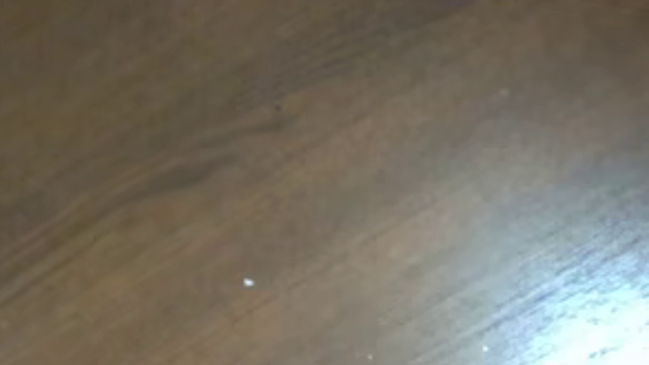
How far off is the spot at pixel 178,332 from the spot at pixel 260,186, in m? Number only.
0.089
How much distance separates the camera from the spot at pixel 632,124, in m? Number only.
0.400
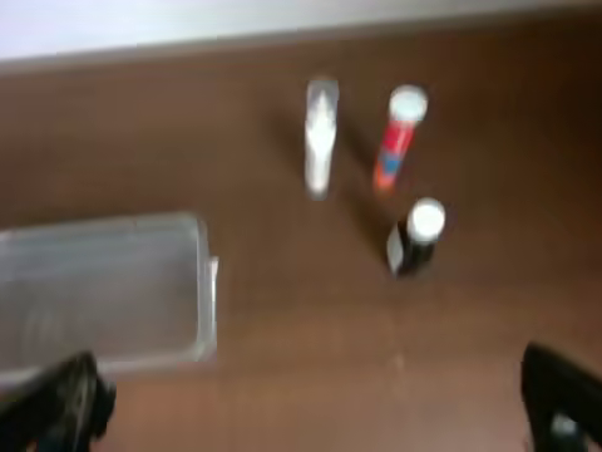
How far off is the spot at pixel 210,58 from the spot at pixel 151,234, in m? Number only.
0.325
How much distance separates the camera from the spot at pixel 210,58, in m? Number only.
0.592
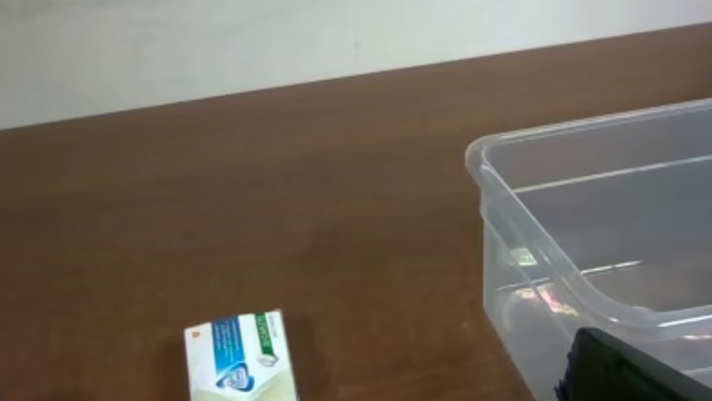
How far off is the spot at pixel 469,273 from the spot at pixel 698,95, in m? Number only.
0.323
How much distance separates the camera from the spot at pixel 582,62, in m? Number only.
0.620
